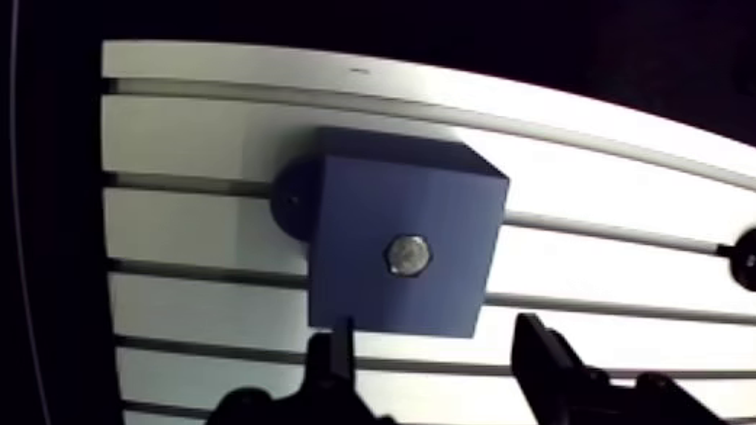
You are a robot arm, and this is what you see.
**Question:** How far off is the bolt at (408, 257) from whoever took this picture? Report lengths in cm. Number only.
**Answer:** 22.5

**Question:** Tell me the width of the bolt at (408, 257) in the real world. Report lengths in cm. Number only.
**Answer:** 1.8

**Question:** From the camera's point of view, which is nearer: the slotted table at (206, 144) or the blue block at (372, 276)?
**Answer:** blue block

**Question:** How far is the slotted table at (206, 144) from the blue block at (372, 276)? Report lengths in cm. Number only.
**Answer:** 11.3

